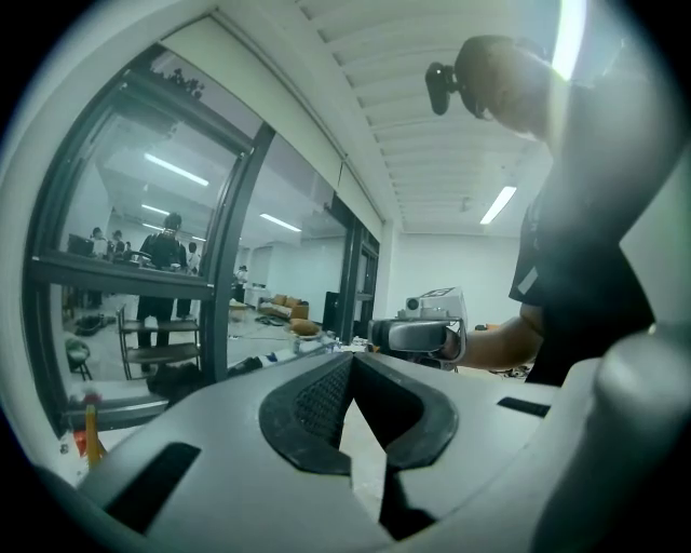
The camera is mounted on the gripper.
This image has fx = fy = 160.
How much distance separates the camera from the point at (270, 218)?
3.8 feet
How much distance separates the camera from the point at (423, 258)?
11.6 feet
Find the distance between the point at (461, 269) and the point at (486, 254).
2.4 feet
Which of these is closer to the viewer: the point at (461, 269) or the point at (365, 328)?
the point at (365, 328)
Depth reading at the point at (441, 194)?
8.0 feet
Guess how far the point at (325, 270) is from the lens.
6.6 feet
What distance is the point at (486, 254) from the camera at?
10.1 feet
